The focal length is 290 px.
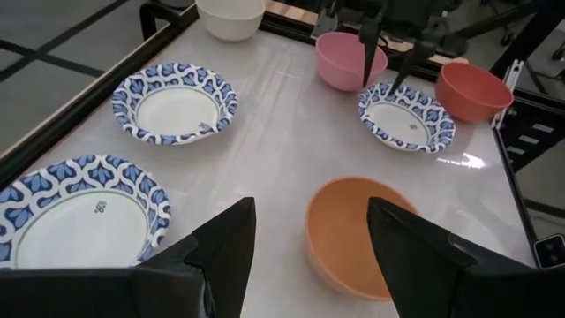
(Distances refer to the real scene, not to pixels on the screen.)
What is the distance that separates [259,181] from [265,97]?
21.6 cm

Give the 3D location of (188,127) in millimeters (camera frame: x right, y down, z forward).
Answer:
(-168, -61, 498)

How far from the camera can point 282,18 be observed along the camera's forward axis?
819 millimetres

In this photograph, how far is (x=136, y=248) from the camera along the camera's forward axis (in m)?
0.345

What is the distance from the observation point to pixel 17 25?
1.961 m

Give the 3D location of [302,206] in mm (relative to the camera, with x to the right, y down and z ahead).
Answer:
(27, 65, 432)

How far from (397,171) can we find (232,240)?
1.622 feet

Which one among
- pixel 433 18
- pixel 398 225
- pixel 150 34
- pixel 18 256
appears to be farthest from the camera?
pixel 150 34

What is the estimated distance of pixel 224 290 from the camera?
7.0 cm

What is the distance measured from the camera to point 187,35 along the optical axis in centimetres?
69.2

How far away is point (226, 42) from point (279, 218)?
49.7 cm

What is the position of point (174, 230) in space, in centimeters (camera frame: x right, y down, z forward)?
(-14.3, 8.8, 37.0)

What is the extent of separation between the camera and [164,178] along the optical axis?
0.419 m

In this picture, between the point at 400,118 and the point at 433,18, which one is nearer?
the point at 433,18

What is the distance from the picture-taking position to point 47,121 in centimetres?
42.7

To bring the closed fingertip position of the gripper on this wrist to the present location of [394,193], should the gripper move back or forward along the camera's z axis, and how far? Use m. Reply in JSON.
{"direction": "forward", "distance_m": 0.273}

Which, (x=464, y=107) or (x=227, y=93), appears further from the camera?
(x=464, y=107)

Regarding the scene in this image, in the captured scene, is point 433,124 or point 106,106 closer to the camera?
point 106,106

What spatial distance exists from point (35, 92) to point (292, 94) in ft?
5.732

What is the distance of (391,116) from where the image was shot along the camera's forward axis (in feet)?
2.038

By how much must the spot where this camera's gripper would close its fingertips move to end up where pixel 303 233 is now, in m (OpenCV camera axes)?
(0.016, 0.081, 0.294)

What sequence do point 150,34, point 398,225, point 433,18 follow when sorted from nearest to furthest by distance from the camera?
point 398,225, point 433,18, point 150,34

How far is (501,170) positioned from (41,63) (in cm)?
237.5

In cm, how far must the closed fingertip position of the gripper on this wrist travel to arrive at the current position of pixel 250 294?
27.1

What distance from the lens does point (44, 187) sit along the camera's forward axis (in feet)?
1.136

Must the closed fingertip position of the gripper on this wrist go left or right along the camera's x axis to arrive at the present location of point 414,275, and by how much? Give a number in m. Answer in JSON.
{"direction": "right", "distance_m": 0.024}

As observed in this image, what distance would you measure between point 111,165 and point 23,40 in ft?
7.449
